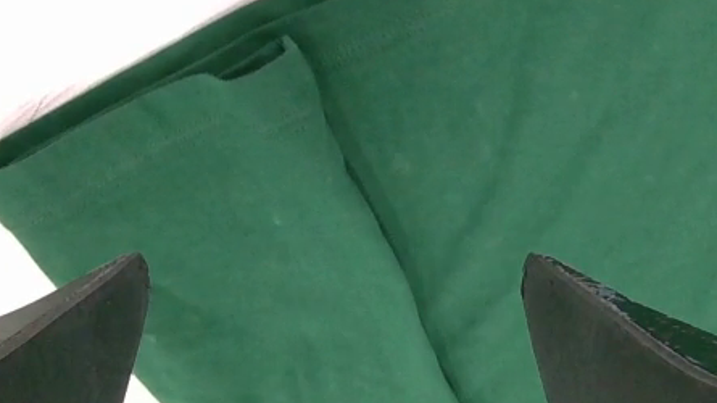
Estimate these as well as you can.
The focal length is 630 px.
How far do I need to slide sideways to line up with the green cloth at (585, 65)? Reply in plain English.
Taken left-right from the claw, the green cloth at (585, 65) is located 96 mm to the right.
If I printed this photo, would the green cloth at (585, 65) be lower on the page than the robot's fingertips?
No.
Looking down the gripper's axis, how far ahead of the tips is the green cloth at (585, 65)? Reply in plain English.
Measured along the approach axis, the fingertips are short of the green cloth at (585, 65) by 96 mm.
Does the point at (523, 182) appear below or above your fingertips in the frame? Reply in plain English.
The point at (523, 182) appears above the fingertips in the frame.
